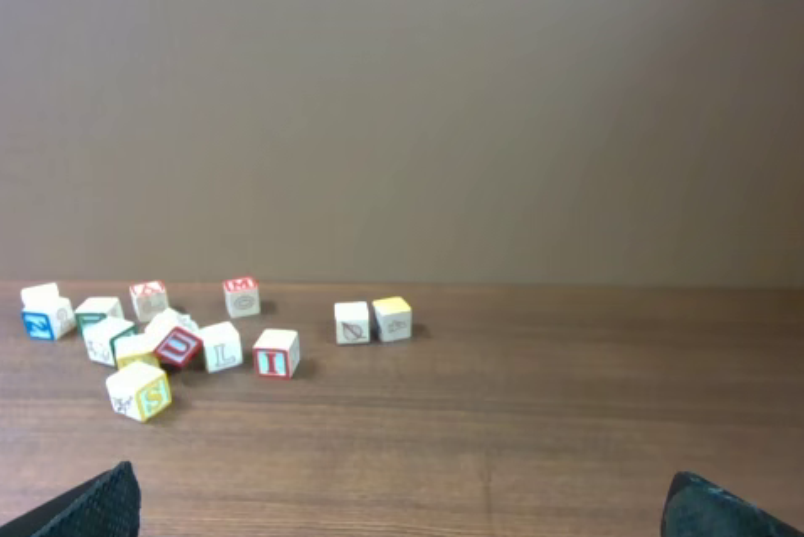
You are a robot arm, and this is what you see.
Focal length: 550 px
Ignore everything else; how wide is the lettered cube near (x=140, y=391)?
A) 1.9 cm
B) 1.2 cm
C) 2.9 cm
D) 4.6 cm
D) 4.6 cm
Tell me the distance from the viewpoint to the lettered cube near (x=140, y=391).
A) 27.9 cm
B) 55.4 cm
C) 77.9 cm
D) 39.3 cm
D) 39.3 cm
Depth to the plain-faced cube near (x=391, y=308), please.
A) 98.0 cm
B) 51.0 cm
B) 51.0 cm
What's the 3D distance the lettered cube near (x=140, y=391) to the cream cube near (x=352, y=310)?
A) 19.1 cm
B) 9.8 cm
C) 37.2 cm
A) 19.1 cm
